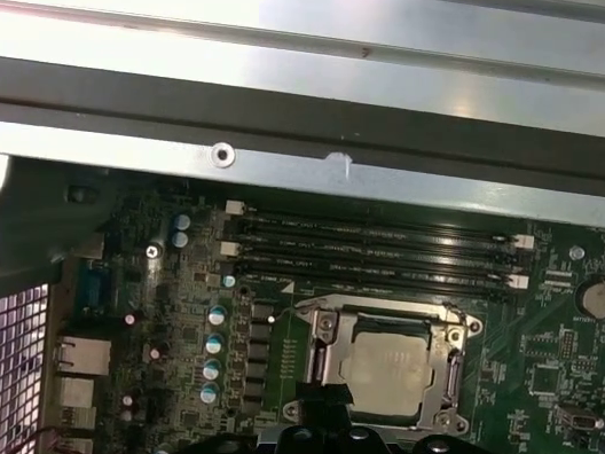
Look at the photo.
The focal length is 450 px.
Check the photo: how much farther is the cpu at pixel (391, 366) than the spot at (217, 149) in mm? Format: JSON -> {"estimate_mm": 151}
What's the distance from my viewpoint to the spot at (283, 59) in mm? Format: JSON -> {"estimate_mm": 265}
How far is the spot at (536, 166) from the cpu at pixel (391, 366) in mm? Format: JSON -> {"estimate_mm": 171}
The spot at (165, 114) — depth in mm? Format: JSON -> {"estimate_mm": 89}
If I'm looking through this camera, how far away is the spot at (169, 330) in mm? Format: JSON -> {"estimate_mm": 242}
